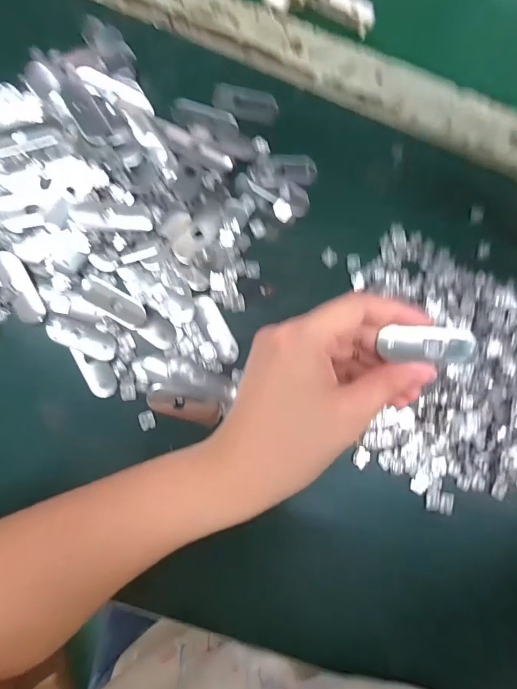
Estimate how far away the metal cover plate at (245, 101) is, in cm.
29.6
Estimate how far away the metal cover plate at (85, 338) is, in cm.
26.6
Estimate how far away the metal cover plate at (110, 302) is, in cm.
26.8
